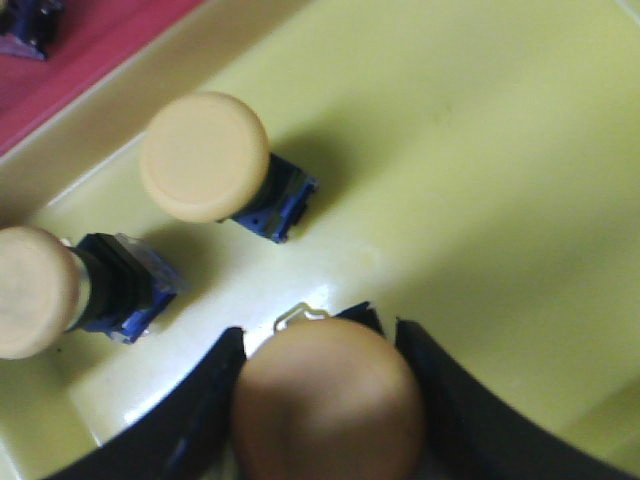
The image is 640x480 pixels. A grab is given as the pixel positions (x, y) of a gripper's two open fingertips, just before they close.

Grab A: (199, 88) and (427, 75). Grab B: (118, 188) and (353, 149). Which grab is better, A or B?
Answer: B

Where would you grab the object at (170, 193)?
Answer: [[180, 248], [286, 105]]

